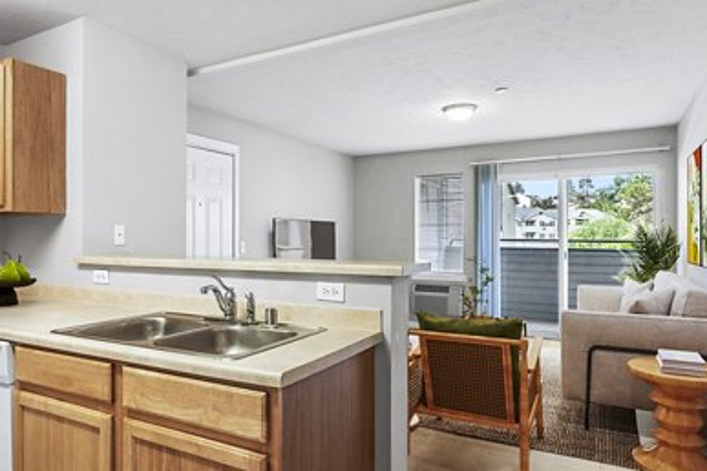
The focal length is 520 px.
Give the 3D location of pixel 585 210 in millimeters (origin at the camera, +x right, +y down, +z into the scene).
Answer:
(2632, -283, 6280)

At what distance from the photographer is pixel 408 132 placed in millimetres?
5839

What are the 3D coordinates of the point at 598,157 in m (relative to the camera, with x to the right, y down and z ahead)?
(2.70, -0.87, 6.12)

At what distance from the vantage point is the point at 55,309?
7.77 ft

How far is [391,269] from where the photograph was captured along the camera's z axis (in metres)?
1.80

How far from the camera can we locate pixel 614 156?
604 centimetres

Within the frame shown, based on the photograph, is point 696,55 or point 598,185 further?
point 598,185

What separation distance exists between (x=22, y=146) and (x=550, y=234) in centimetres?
562

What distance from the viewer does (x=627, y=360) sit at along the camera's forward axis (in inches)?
134

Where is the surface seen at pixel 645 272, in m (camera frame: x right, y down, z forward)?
(2.78, 0.36, 5.31)

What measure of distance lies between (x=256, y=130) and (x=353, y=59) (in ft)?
7.01

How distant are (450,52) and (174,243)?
2.14 metres

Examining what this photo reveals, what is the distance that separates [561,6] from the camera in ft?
9.25

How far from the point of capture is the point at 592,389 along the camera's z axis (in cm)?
349

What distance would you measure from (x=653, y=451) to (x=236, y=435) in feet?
8.54

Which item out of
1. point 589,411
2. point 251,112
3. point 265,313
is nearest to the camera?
point 265,313

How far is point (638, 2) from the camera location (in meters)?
2.81

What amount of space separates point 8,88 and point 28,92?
3.5 inches

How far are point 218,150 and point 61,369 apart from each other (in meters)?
3.38

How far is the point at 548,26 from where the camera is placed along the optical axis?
306 centimetres

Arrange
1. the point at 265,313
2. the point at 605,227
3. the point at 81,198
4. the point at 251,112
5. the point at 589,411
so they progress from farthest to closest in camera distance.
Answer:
the point at 605,227 > the point at 251,112 > the point at 589,411 > the point at 81,198 > the point at 265,313

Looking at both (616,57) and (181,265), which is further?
(616,57)

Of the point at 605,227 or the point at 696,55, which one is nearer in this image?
the point at 696,55
